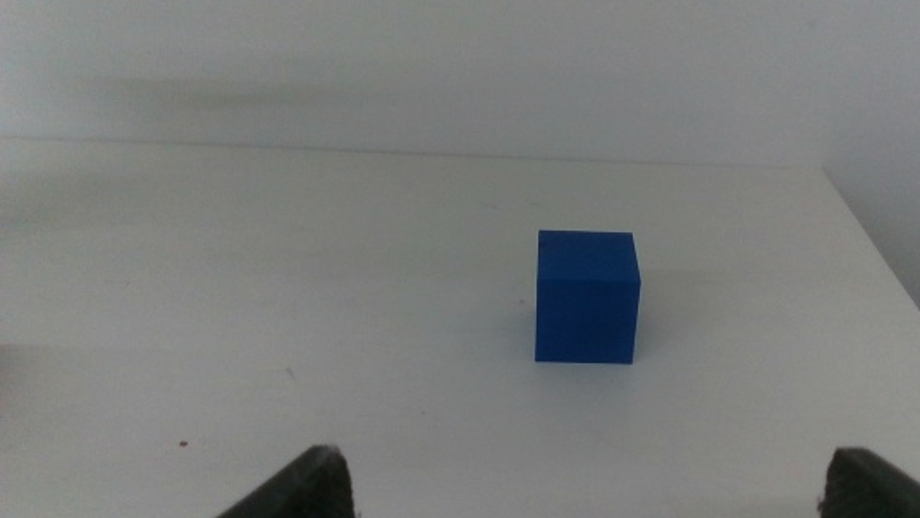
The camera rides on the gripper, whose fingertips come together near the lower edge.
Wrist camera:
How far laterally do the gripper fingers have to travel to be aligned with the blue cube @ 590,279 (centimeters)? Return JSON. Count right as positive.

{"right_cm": 1.3}

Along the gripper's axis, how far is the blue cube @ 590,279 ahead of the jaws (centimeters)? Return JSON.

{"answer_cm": 25.3}

